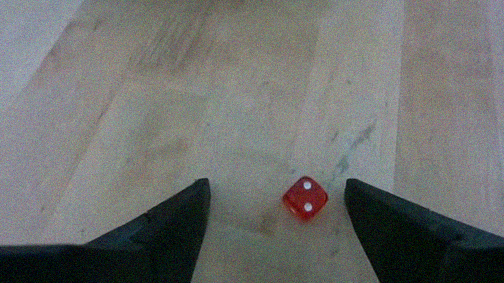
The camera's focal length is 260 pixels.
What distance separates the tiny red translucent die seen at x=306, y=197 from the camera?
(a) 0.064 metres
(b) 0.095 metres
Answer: (b) 0.095 metres
